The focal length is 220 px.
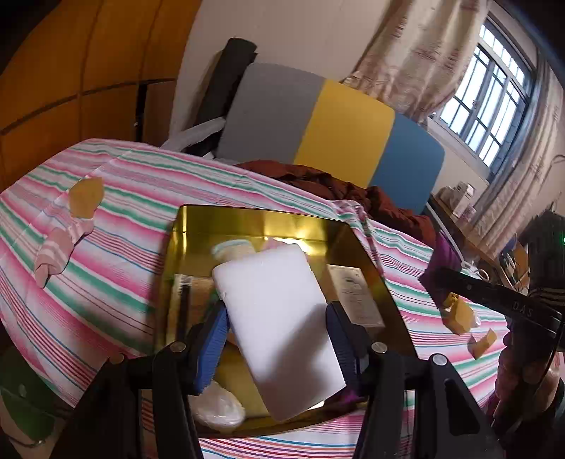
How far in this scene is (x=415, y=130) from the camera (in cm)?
82.5

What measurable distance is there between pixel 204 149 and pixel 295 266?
1.11 meters

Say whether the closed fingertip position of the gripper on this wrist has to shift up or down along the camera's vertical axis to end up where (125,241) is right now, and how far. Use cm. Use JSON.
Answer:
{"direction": "up", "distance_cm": 4.3}

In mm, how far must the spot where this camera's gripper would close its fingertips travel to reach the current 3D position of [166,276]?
139

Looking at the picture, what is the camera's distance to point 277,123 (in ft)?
2.90

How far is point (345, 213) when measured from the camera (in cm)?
50.5

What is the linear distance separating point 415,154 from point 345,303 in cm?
104.5

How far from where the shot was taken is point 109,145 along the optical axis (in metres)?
0.45

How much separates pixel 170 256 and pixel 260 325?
0.541ft

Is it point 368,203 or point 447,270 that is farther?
point 368,203

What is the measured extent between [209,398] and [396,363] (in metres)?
0.14

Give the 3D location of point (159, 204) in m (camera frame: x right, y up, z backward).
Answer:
(-0.210, 0.075, -0.341)

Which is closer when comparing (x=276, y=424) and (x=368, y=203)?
(x=276, y=424)

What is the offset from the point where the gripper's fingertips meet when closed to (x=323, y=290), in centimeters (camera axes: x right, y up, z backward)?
(5.9, -2.1, -14.0)

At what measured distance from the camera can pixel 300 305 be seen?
120 millimetres

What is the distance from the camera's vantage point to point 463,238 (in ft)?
2.75

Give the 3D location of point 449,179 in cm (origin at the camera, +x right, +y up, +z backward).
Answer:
(123.0, 48.1, -113.8)

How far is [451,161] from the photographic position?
1055mm

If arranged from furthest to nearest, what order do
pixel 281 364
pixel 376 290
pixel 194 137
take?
pixel 194 137, pixel 376 290, pixel 281 364

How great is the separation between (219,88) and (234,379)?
3.964 ft

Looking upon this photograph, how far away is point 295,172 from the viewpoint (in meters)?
0.70

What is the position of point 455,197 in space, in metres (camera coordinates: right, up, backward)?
(1.189, 0.334, -1.062)

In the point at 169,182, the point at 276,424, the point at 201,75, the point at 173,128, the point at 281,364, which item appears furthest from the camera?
the point at 173,128

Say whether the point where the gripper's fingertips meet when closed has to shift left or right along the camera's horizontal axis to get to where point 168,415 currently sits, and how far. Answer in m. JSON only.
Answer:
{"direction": "left", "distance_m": 0.031}

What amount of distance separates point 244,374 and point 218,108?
45.53 inches

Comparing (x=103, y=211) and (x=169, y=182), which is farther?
(x=169, y=182)

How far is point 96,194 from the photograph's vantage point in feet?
0.93
